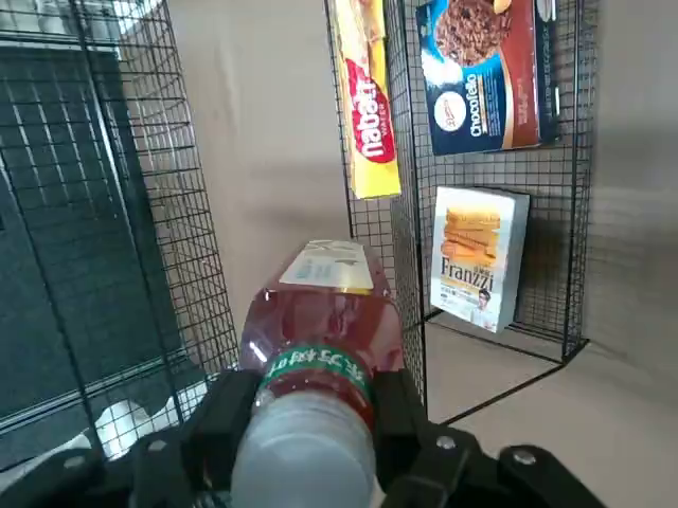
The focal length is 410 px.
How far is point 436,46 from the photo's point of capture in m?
0.41

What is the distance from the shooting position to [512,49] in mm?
364

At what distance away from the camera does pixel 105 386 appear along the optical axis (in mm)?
1594

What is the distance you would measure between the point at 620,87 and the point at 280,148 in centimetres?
56.7

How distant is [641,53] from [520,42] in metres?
0.10

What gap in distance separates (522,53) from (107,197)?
1.47 metres

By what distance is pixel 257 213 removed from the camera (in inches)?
36.34

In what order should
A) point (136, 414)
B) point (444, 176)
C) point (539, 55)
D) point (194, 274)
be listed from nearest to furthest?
point (539, 55)
point (444, 176)
point (136, 414)
point (194, 274)

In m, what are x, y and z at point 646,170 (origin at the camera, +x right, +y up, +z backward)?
(0.274, 0.079, -0.365)

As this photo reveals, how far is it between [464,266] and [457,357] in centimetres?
17.3

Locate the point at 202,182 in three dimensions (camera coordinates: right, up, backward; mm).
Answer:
(-372, 202, -1091)

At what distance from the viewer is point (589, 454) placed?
1.556ft

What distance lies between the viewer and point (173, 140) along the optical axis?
117.1cm

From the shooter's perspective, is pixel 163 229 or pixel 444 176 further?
pixel 163 229

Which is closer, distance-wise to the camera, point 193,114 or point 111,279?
point 193,114

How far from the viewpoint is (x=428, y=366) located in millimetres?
635

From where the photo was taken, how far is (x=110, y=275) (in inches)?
59.55

